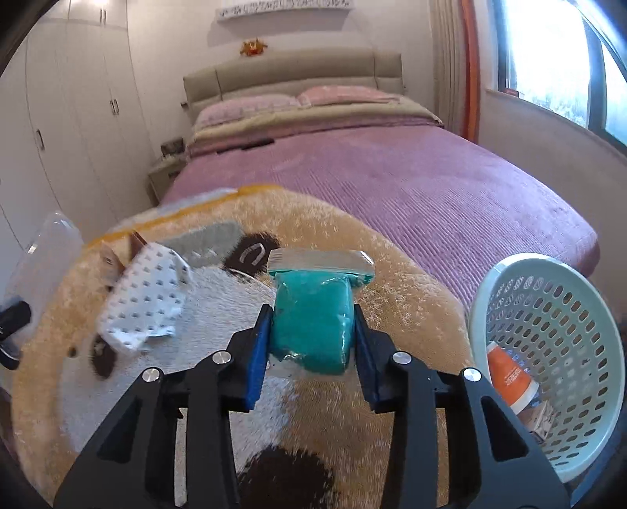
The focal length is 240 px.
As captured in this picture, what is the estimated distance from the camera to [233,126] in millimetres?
1219

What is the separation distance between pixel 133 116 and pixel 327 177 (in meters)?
1.88

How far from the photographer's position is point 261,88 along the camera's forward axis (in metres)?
1.52

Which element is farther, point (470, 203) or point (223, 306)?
point (470, 203)

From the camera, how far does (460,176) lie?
2.422ft

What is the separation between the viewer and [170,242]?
23.8 cm

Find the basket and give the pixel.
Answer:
(548, 352)

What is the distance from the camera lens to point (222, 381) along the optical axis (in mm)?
70

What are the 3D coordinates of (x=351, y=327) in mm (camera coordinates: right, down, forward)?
(17, 32, 102)

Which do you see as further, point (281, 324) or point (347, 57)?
point (347, 57)

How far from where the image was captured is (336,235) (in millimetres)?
217

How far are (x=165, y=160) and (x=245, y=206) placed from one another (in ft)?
6.66

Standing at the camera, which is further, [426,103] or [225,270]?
[426,103]

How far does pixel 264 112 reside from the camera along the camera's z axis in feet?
4.16

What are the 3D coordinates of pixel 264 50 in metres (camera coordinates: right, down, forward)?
(-0.407, -1.690, 1.443)

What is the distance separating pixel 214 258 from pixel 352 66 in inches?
83.19

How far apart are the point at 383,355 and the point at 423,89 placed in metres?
2.67

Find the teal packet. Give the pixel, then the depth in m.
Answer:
[311,325], 0.100 m

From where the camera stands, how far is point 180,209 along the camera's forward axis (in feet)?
0.99
